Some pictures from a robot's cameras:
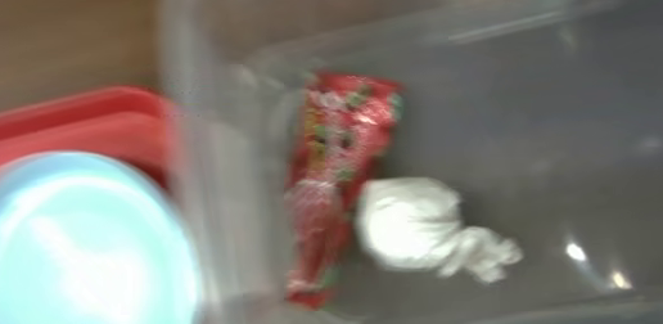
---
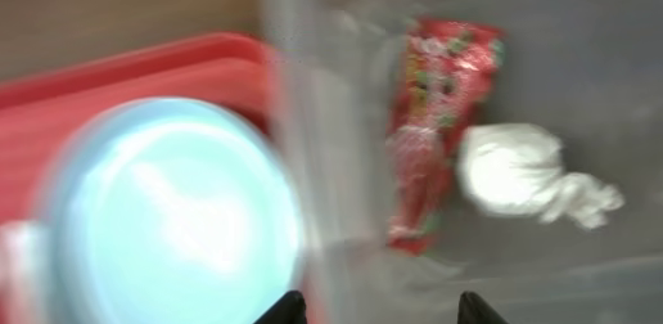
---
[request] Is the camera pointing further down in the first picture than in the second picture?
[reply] no
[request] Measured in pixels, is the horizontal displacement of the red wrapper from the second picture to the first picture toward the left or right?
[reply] left
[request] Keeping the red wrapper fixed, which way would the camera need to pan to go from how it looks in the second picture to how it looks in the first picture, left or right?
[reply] right
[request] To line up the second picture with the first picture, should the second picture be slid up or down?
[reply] down
